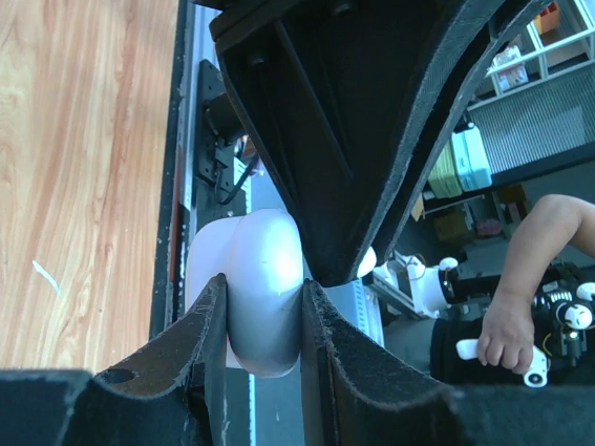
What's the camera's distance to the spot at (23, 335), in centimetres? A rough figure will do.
approximately 32 cm

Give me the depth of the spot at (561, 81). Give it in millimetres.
approximately 4149 mm

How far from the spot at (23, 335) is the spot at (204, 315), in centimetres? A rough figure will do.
approximately 29 cm

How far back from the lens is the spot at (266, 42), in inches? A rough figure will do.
approximately 5 in

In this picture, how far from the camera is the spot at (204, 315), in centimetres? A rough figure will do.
approximately 11 cm

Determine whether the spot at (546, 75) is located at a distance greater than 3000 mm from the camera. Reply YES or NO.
YES

